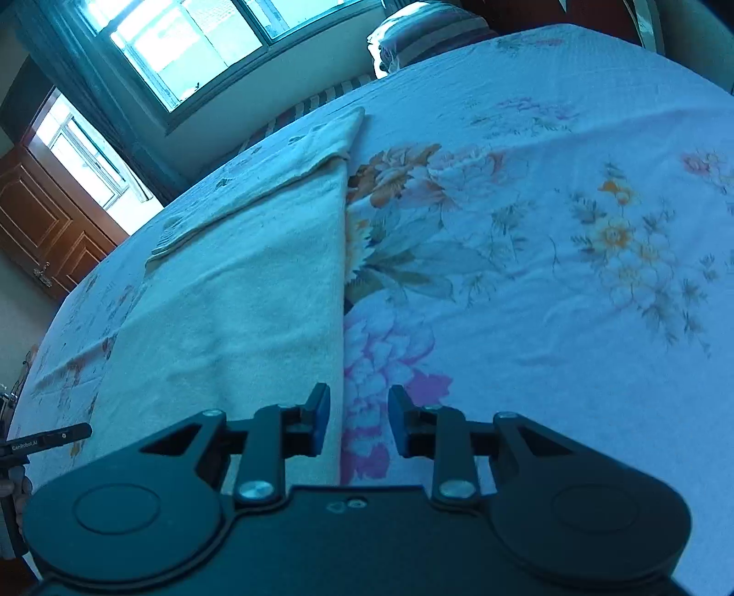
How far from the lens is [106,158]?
10.675 feet

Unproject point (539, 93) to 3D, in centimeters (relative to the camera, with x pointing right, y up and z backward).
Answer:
(19.9, 24.2, -28.1)

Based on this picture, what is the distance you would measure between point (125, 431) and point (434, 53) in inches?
55.76

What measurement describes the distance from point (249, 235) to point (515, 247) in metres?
0.274

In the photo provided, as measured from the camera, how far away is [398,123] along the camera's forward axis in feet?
1.223

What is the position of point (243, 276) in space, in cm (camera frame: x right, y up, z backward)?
(-10.9, 3.4, -30.8)

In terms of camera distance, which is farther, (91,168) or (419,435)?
(91,168)

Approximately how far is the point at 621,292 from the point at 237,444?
0.197 metres

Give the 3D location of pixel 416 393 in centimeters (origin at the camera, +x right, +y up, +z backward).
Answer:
(3.1, -4.5, -18.1)

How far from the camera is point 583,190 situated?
0.635ft

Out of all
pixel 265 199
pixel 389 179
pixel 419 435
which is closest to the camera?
pixel 419 435

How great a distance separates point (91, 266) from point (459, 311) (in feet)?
10.012

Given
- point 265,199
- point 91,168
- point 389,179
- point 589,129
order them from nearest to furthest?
point 589,129 < point 389,179 < point 265,199 < point 91,168

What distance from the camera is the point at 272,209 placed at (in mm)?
374

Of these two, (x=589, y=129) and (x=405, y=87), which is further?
(x=405, y=87)

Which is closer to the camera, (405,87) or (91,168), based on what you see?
(405,87)

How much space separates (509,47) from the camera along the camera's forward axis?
16.17 inches

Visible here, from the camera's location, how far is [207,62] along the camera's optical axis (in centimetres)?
165.8

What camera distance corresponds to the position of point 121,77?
4.771ft

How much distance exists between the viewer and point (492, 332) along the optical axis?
180mm

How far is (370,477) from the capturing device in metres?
0.164

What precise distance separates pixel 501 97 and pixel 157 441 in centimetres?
42.1

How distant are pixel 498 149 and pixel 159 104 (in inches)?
97.46
